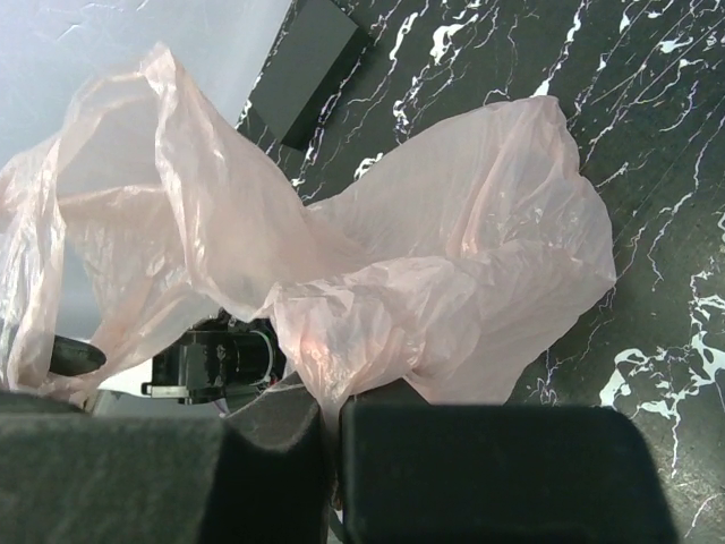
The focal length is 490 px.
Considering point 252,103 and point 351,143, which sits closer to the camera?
point 351,143

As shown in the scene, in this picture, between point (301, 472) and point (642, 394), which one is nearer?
point (301, 472)

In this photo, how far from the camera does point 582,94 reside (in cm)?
39.7

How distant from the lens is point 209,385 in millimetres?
491

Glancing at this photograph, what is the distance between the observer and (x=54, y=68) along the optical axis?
1.845 ft

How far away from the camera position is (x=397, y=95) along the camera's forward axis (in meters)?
0.518

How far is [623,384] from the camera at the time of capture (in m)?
0.359

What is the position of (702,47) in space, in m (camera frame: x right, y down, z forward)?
(0.246, -0.162, 0.347)

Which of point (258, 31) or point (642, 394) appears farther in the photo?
point (258, 31)

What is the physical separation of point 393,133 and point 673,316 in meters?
0.312

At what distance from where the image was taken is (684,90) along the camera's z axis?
352 millimetres

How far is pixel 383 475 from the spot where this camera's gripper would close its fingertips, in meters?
0.111

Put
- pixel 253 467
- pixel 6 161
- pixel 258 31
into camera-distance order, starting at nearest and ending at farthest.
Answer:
pixel 253 467, pixel 6 161, pixel 258 31

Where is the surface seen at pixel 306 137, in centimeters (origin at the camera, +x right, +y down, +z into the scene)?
(-6.8, -16.3, 59.9)

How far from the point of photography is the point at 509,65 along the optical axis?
1.447 feet

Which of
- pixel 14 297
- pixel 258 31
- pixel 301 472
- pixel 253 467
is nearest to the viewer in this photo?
pixel 253 467

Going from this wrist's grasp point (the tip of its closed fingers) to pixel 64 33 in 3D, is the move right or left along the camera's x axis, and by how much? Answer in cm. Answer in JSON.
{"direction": "left", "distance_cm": 32.6}

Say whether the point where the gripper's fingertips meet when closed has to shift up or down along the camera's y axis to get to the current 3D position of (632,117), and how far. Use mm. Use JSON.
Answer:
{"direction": "up", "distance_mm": 138}

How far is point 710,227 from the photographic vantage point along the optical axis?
0.334 meters

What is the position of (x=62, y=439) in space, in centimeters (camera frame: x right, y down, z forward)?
(-2.0, 1.1, 3.3)

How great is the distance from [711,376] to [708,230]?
0.331 ft

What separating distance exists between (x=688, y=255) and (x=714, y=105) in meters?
0.107

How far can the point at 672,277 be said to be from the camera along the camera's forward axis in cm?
34.6

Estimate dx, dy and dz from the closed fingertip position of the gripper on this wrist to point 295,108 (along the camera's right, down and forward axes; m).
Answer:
(-0.075, -0.211, 0.431)

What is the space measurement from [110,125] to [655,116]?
0.365 m

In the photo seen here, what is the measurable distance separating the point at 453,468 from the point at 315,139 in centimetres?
58.7

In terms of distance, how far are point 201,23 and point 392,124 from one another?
309mm
